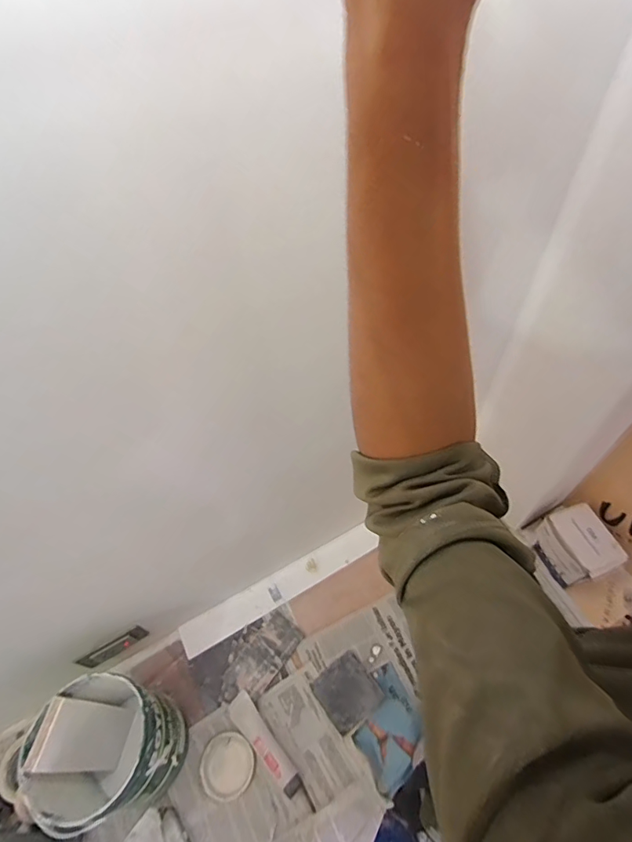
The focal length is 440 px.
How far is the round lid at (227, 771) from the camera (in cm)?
76.2
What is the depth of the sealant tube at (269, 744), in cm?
76.8
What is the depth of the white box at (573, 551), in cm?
90.9
